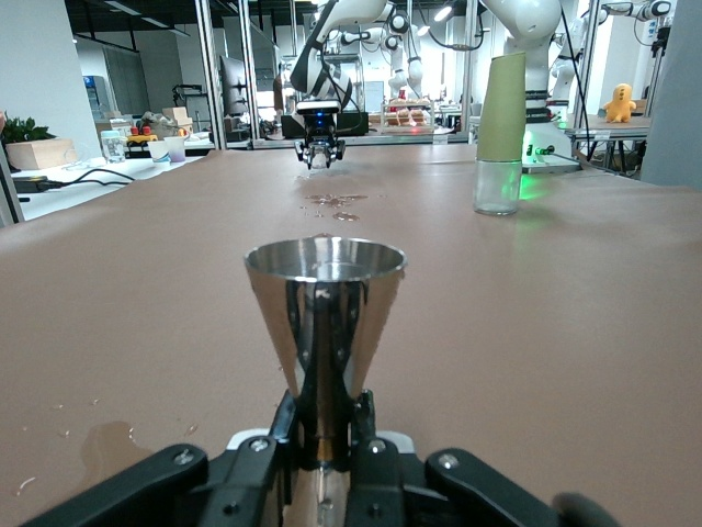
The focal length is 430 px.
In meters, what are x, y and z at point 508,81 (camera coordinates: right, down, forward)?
(0.223, -0.270, 0.612)

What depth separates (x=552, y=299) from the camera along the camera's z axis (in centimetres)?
39.0

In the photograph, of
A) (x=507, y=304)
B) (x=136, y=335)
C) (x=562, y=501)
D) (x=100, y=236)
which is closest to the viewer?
(x=562, y=501)

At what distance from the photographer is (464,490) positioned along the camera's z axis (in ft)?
0.325

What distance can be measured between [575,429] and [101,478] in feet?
0.837

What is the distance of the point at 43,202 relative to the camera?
0.942 m

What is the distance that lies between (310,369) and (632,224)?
2.105 feet

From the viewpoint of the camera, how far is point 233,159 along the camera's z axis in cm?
151.0

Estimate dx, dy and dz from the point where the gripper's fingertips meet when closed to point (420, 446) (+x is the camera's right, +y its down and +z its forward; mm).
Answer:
(46, 34, 66)

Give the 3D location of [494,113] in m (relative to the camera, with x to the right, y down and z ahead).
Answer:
(0.209, -0.231, 0.634)

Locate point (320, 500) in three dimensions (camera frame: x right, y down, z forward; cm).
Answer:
(-1.0, 7.2, 13.1)

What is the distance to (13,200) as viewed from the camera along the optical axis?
643 millimetres

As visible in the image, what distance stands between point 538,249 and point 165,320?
16.66 inches

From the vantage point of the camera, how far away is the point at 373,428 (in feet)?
0.437

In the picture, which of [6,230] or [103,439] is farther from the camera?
[6,230]

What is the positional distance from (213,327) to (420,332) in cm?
17.5

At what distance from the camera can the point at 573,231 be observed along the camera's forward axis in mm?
585

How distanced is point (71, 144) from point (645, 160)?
236.4 centimetres

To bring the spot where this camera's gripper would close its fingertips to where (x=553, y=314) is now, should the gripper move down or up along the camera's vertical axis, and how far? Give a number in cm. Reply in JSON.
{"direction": "up", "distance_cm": 2.3}

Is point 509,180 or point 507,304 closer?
point 507,304

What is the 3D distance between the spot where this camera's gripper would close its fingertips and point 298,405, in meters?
0.043

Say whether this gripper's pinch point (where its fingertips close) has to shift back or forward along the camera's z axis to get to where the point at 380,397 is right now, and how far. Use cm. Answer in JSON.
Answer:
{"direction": "forward", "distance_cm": 10.5}

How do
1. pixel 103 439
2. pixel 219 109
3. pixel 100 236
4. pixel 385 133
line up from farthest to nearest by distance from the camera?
pixel 385 133, pixel 219 109, pixel 100 236, pixel 103 439

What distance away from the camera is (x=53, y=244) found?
0.600 metres

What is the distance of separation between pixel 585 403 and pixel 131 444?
26.8 centimetres

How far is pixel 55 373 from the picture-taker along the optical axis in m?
0.304

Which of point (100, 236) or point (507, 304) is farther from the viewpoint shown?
point (100, 236)
